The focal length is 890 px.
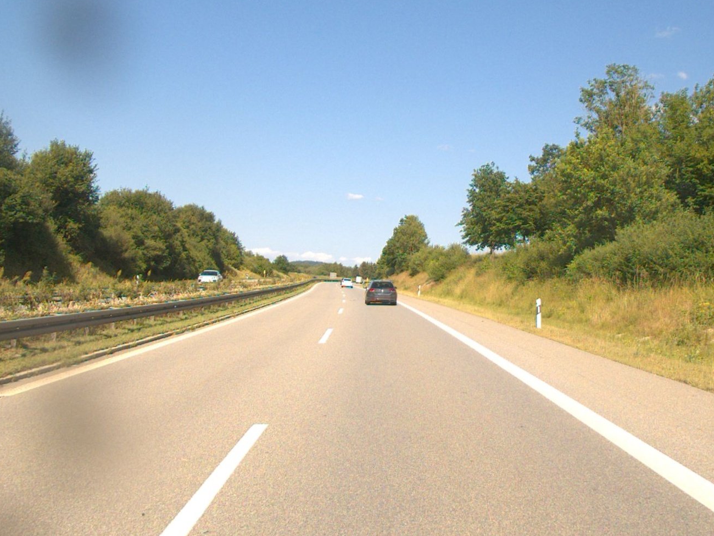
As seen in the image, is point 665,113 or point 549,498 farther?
point 665,113

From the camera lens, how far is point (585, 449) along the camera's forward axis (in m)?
7.89

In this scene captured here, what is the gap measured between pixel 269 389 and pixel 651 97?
69.3 metres

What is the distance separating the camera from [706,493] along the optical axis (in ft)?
20.4

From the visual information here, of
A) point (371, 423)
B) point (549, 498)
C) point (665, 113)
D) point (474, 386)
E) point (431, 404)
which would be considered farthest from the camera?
point (665, 113)

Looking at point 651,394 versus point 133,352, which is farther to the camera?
point 133,352

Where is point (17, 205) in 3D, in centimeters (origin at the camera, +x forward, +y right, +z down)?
(5722, -2142, -373)

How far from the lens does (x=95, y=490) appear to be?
644 centimetres

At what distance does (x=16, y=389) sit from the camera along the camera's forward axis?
12.4 m

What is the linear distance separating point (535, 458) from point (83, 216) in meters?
76.3

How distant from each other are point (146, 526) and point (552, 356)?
12940 millimetres

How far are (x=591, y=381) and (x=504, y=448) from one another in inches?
221

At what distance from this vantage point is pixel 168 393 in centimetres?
1182

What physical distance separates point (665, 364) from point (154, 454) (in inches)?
417

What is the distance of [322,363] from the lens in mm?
15932

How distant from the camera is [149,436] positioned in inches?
343

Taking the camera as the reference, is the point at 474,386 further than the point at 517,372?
No

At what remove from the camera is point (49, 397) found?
11390 millimetres

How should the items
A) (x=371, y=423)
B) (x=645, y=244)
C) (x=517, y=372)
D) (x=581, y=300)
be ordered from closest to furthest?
(x=371, y=423) → (x=517, y=372) → (x=645, y=244) → (x=581, y=300)

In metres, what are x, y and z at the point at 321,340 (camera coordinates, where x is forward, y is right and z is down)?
(21.51, -0.86, 1.67)

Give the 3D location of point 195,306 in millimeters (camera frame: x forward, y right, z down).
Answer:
(29736, -5346, 1211)

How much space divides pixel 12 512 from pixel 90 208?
3007 inches

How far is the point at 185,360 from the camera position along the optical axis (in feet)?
54.2
